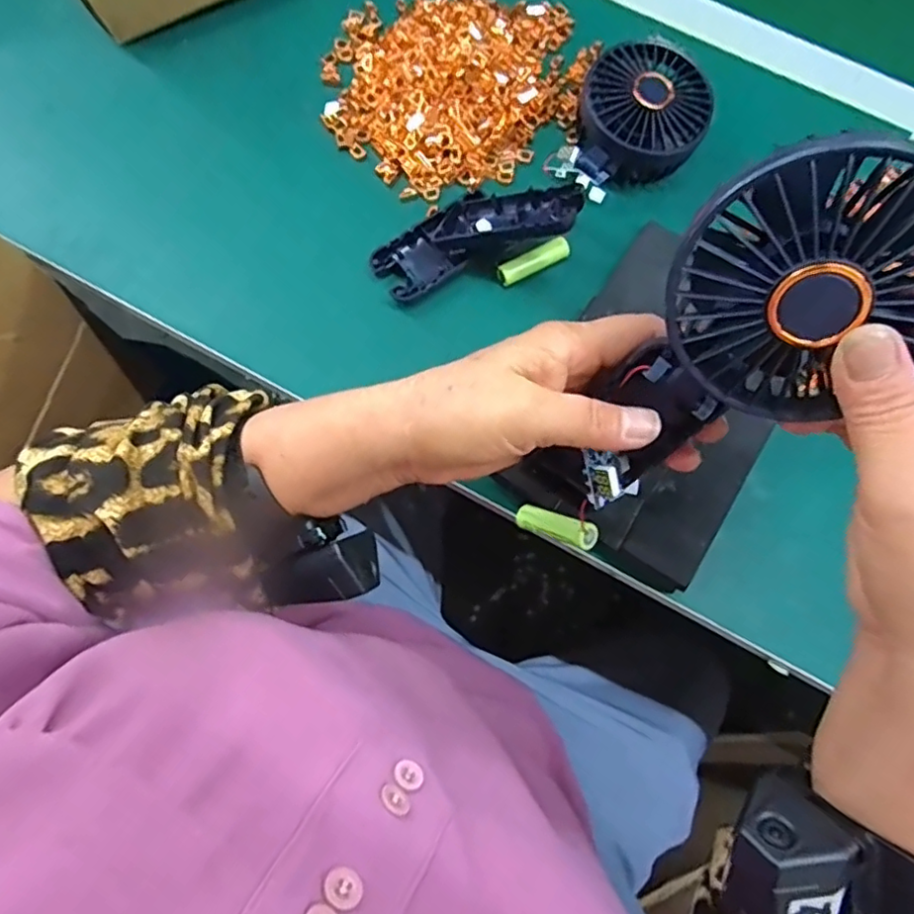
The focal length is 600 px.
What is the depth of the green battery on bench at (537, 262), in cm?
40.6
